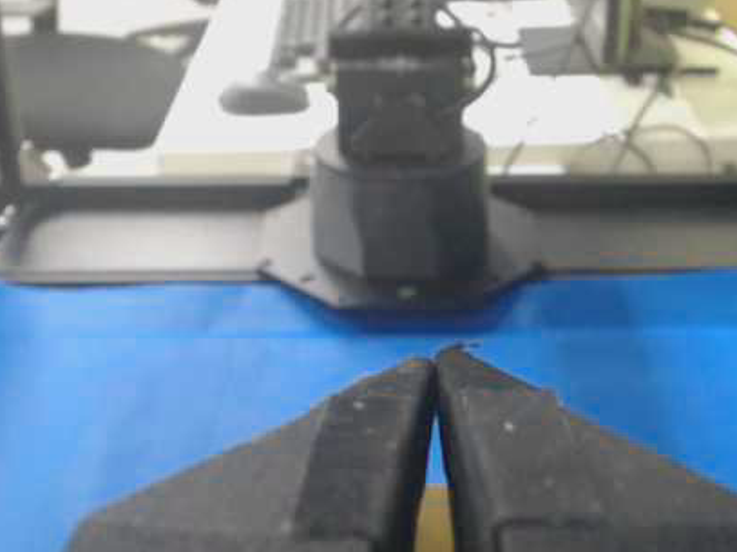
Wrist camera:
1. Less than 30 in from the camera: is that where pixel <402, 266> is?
yep
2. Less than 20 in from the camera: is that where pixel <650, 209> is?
nope
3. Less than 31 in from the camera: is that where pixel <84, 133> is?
nope
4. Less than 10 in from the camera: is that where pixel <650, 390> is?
nope
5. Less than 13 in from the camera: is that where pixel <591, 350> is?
nope
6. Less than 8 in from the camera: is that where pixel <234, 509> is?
yep
